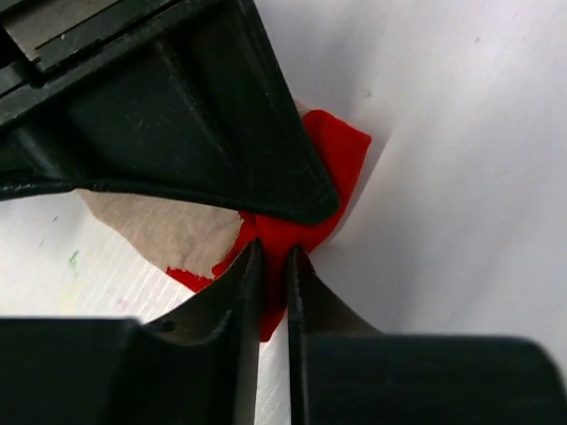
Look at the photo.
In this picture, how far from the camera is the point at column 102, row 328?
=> 3.4 centimeters
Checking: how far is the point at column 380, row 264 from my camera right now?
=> 15.4 centimeters
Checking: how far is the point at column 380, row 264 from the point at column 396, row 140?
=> 4.8 centimeters
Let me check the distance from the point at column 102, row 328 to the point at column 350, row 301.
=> 13.0 centimeters
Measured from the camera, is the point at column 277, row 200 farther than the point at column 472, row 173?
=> nope
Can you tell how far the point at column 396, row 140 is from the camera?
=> 15.6 centimeters
